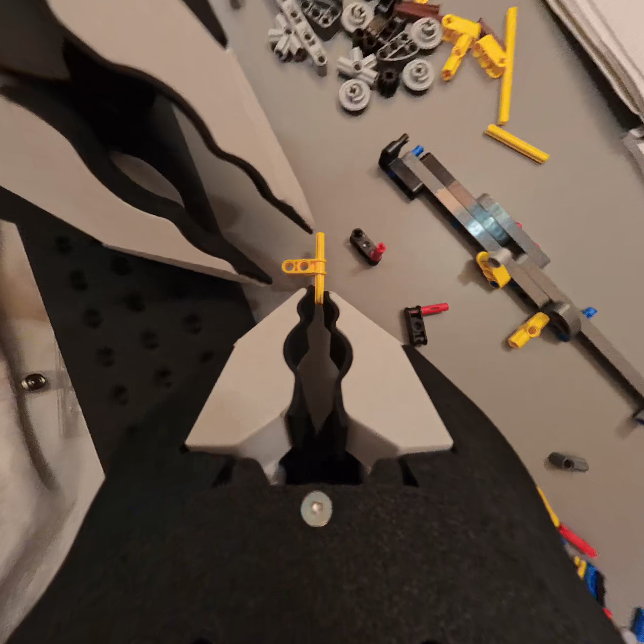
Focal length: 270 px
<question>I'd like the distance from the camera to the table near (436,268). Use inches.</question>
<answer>6.4 in, roughly.</answer>
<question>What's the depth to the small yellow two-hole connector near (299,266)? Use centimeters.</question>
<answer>14.3 cm or so.</answer>
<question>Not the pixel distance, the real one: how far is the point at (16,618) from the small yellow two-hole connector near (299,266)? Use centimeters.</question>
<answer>23.9 cm</answer>
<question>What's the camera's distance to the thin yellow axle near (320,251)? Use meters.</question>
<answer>Around 0.144 m.</answer>
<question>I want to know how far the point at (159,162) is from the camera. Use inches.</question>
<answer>Depth: 5.7 in.</answer>
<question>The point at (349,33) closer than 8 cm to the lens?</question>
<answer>No</answer>
